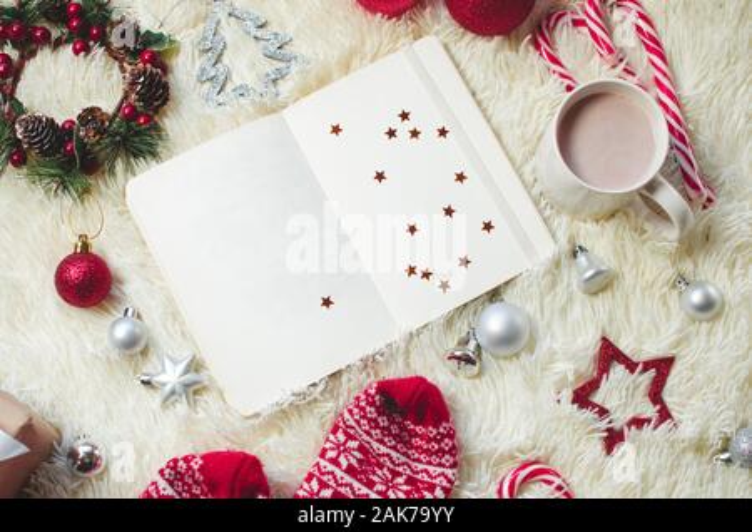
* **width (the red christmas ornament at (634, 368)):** 7.4 cm
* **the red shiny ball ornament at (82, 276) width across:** 4.2 cm
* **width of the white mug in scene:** 12.8 cm
